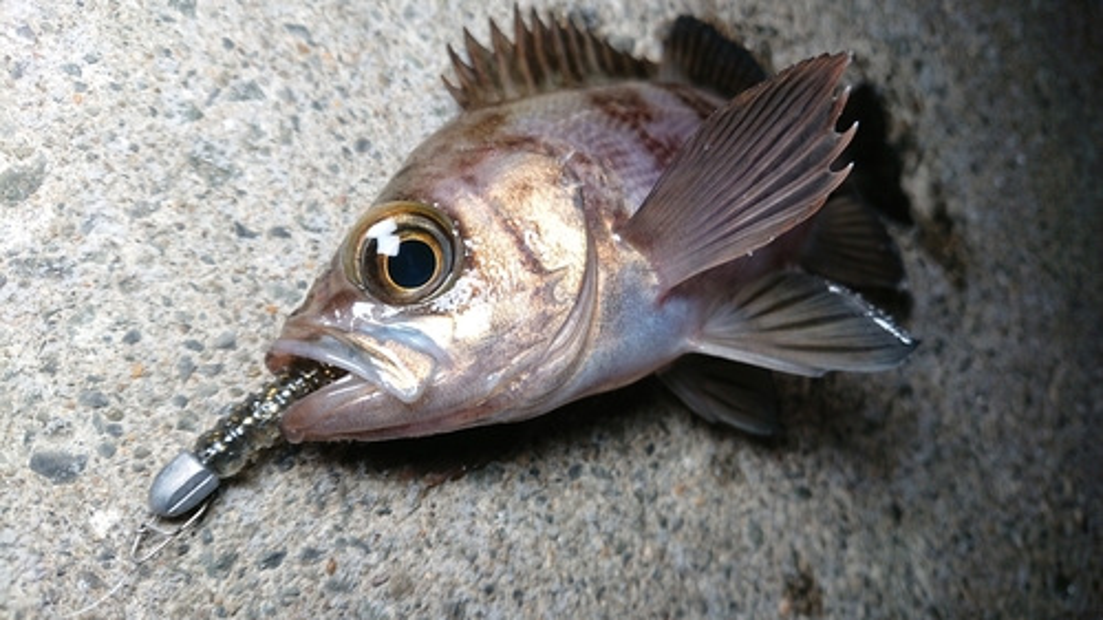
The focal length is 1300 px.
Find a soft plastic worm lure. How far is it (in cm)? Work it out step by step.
Pixel: (228, 449)
Edges: (133, 548), (316, 362)
Apparent span = sqrt((316 - 133)**2 + (548 - 362)**2) = 261 px
True span ~ 4.0 cm
Depth = focal length * true span / apparent span = 1300 * 4.0 / 261 = 19.9 cm
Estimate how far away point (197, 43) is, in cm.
23.1
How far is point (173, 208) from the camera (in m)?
0.22
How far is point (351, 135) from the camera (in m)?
0.24
